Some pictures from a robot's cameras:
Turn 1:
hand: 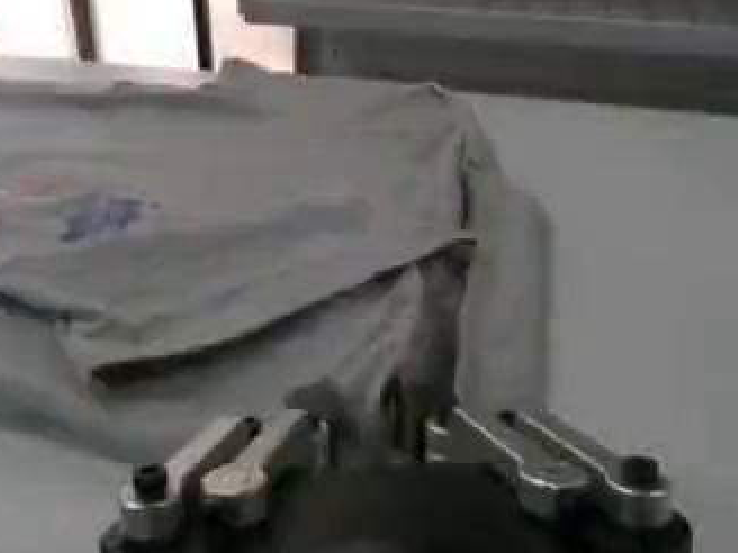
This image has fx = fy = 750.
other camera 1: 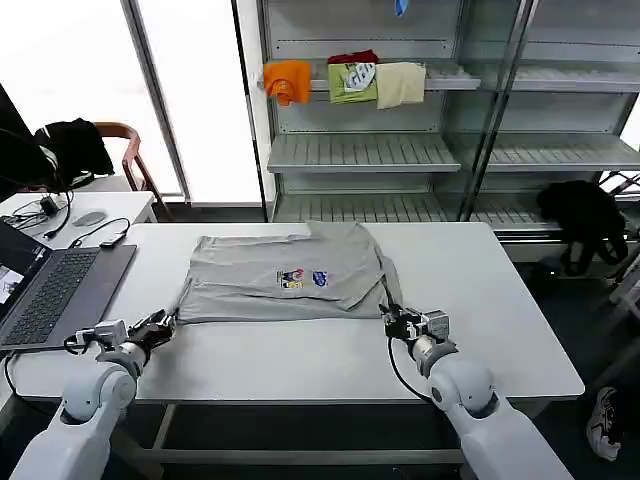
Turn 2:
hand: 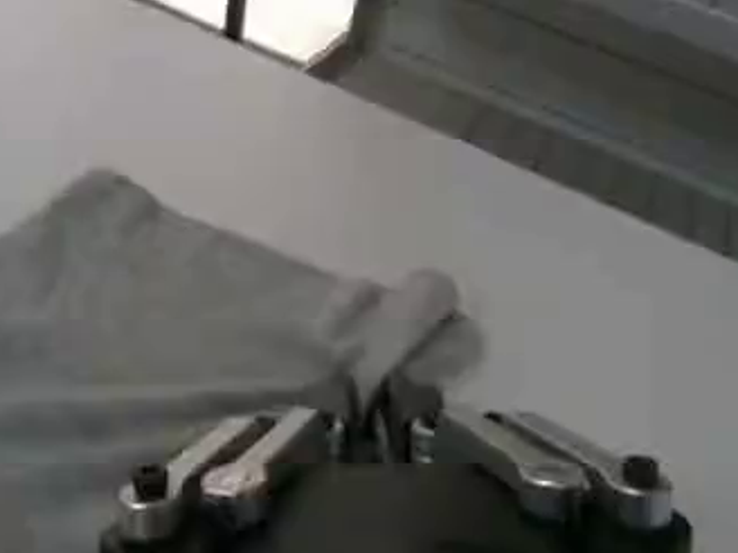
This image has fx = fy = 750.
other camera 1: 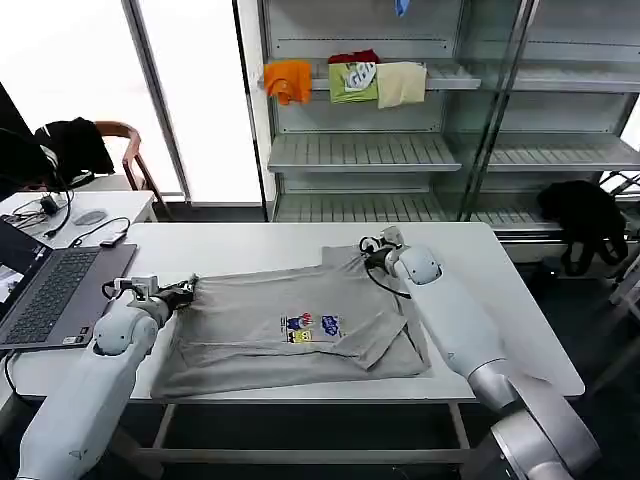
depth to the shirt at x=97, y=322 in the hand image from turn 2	23.8 cm
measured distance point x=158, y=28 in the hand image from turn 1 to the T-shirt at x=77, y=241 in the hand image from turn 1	162.9 cm
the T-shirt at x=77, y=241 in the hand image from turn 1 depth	35.4 cm
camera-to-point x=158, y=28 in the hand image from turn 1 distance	181.8 cm
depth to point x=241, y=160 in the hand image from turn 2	31.6 cm
